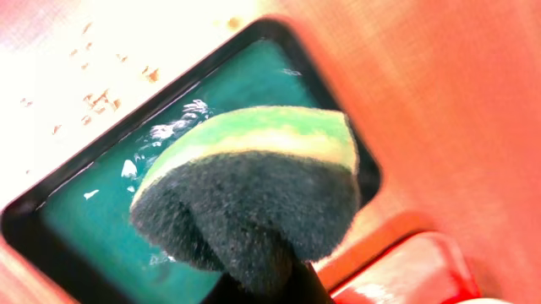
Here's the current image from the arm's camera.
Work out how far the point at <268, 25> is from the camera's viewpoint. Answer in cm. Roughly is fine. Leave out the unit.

25

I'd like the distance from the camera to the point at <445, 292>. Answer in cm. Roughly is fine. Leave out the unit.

34

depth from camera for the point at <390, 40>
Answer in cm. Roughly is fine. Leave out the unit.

28

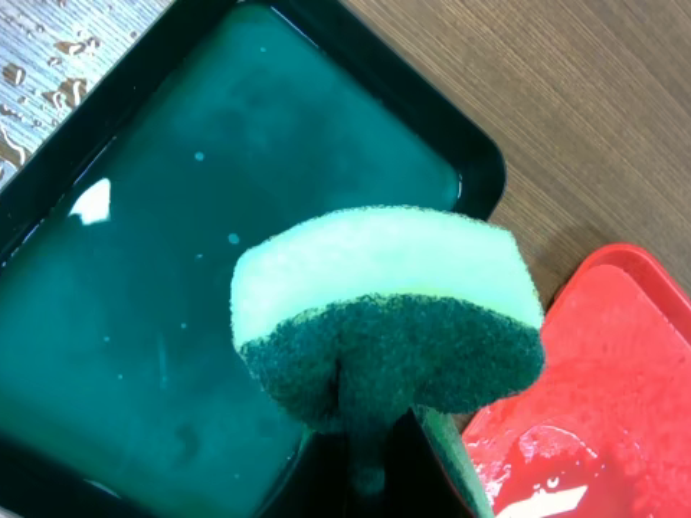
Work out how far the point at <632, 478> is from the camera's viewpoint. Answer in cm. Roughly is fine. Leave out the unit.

32

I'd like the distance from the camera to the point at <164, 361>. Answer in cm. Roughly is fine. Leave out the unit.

25

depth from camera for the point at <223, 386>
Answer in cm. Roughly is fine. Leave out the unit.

25

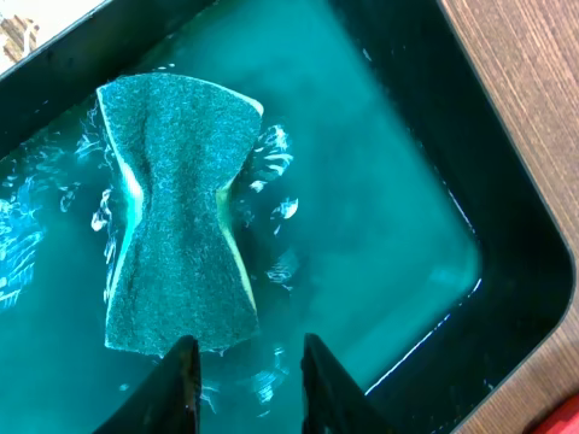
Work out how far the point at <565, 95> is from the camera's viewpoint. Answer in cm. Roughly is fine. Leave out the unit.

22

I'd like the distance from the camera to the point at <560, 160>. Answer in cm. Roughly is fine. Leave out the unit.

22

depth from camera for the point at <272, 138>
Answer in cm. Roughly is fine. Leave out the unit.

16

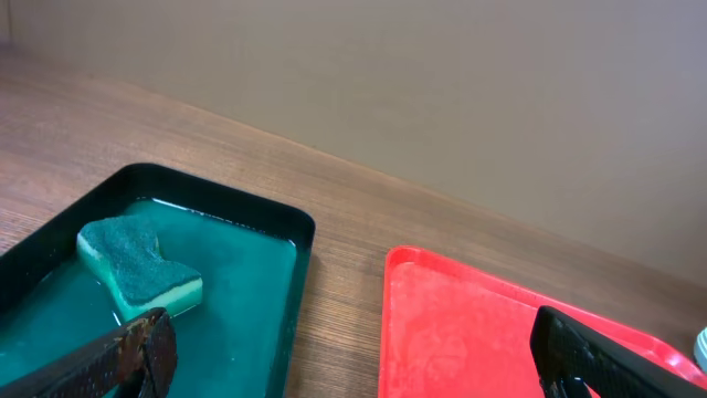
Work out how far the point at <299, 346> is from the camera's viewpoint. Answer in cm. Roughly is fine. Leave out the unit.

29

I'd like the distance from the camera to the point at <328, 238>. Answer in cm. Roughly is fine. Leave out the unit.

42

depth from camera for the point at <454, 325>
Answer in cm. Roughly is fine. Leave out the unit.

36

